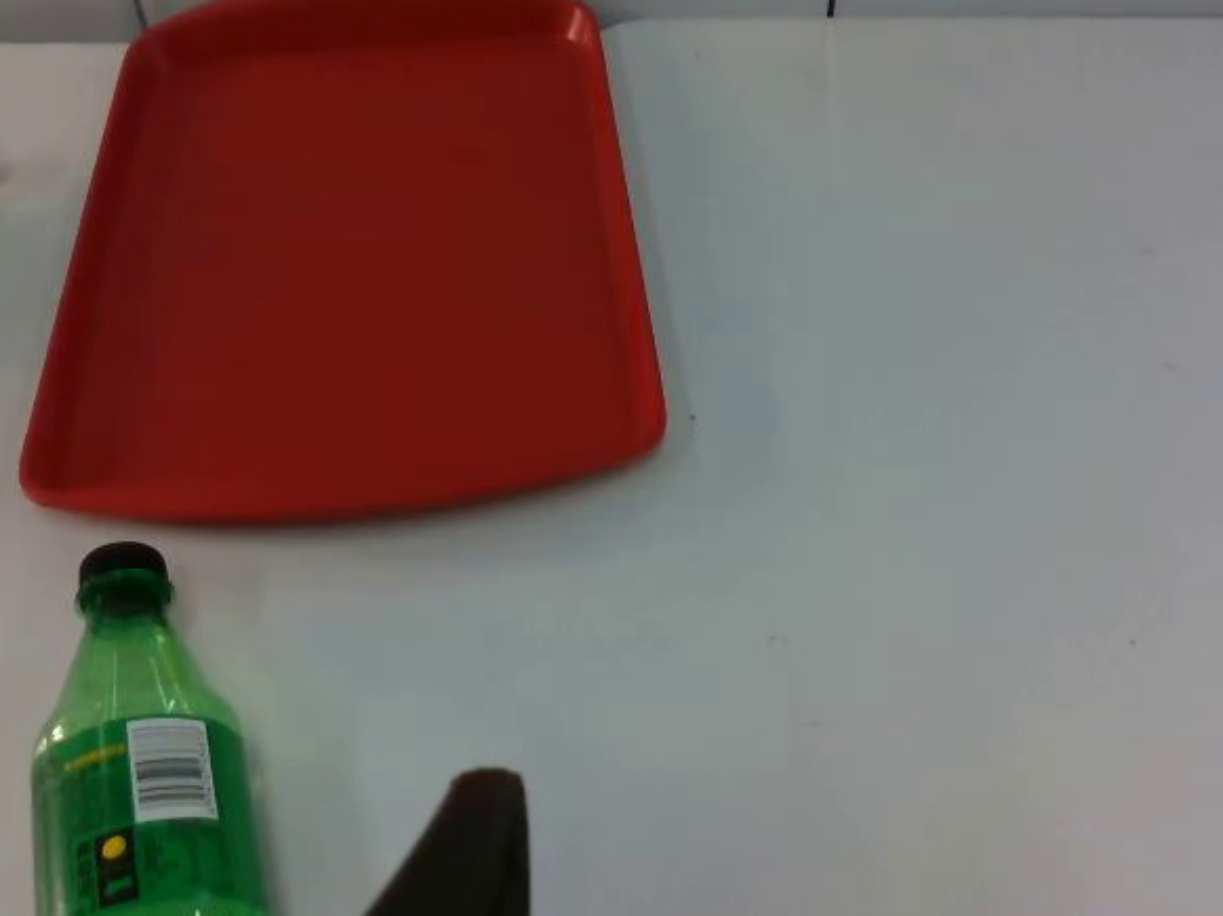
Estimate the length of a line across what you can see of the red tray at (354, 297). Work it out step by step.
Physical span ≈ 25.8 cm
Edges: (67, 277), (627, 210)
Apparent span = √((627 − 67)² + (277 − 210)²) = 564 px
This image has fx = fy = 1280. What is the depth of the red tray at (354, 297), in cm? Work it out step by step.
Distance = focal length × physical span / apparent span = 1280 × 25.8 / 564 = 58.6 cm
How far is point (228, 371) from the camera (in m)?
0.559
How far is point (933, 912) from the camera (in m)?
0.395
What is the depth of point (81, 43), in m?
0.775
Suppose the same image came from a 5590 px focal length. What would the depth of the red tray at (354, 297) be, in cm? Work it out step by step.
Distance = focal length × physical span / apparent span = 5590 × 25.8 / 564 = 255.7 cm
